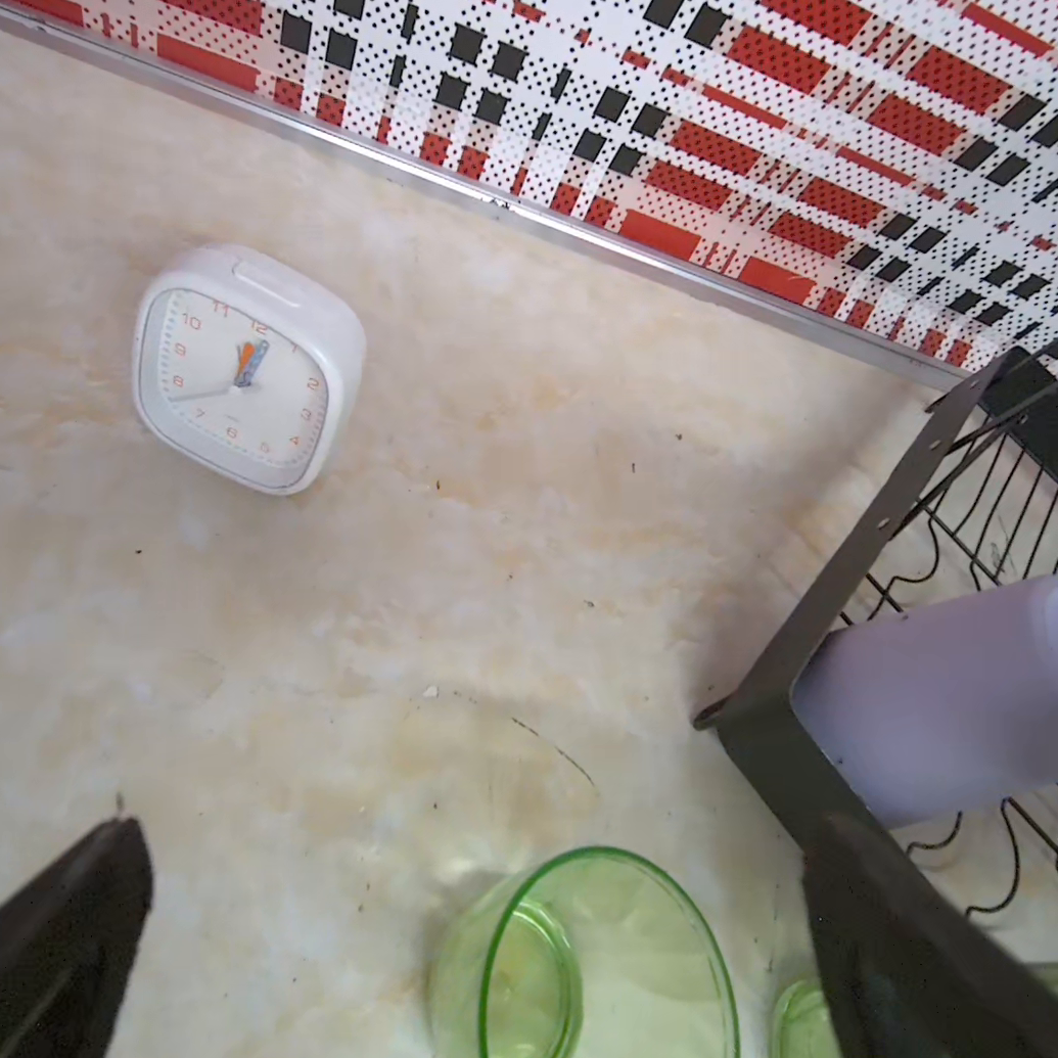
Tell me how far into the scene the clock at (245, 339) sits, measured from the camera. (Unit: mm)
Maybe 280 mm.
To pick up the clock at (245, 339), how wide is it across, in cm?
It measures about 9.2 cm.
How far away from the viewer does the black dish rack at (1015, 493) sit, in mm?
I'd estimate 528 mm.
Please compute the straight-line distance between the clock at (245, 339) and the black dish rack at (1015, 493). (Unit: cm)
Roughly 56.8 cm.
